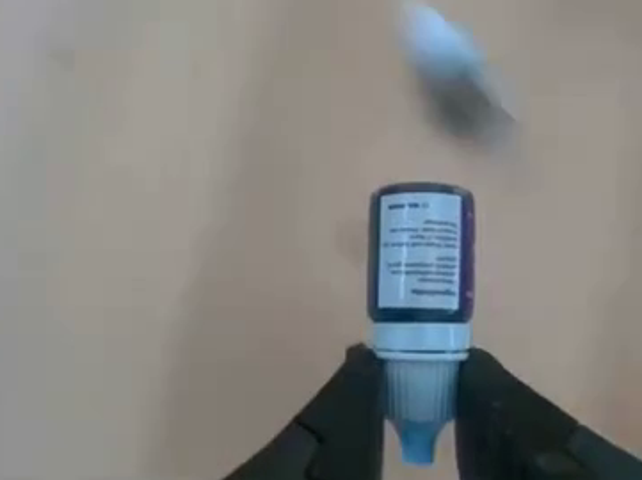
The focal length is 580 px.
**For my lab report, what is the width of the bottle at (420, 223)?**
16 mm.

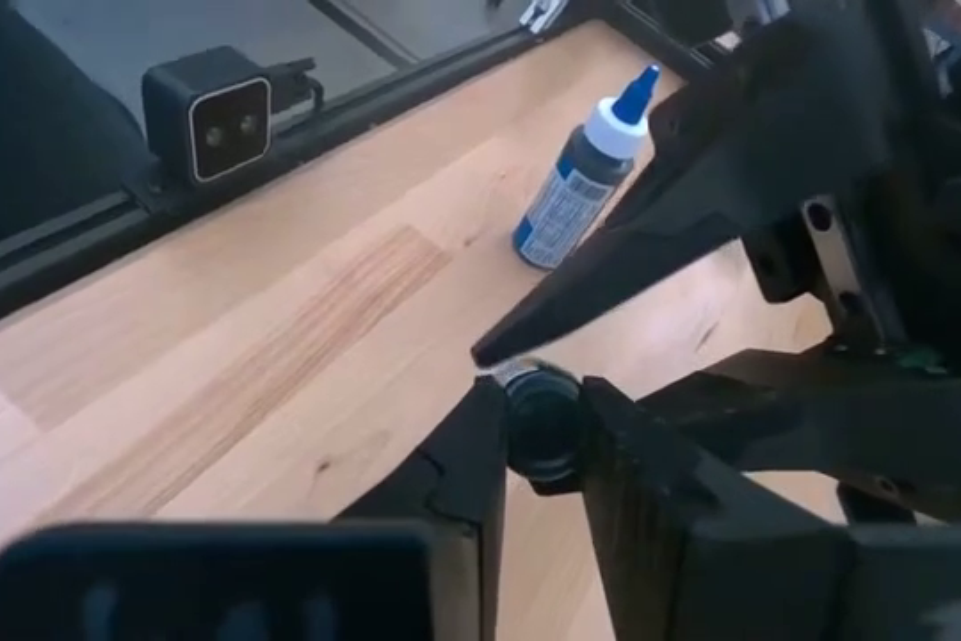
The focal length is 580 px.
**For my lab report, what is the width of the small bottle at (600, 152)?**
31 mm.

